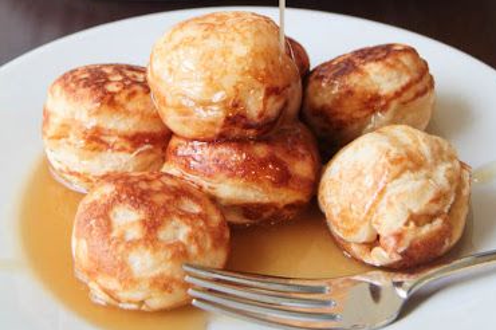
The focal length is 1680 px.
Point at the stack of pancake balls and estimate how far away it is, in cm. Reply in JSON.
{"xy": [248, 156], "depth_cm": 52.9}
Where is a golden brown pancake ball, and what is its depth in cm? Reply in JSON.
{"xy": [145, 239], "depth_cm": 49.8}
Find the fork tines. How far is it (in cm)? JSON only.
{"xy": [263, 298], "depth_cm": 49.2}
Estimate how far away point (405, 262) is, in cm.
51.2
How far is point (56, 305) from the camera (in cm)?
49.4
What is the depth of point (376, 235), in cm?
51.4
